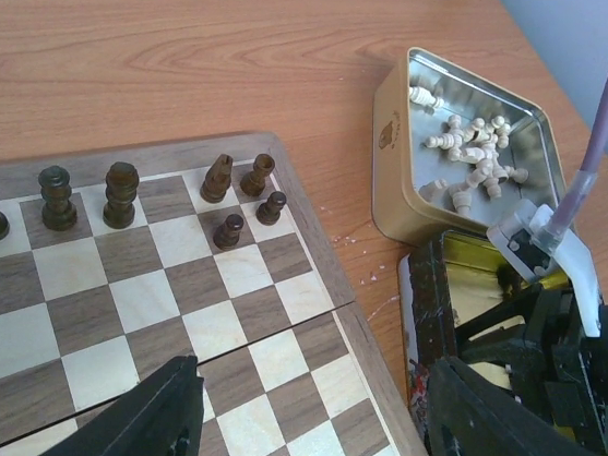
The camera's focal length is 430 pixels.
Question: am i right that the surface at (120, 373) is further from camera than the surface at (173, 186)
Answer: No

Question: Could you work out the distance between the surface at (607, 218) and the surface at (173, 186)? I need it in cm.
Answer: 52.8 centimeters

Question: how far apart the surface at (180, 144) and the surface at (242, 323)
I need it in cm.
Answer: 12.9 centimeters

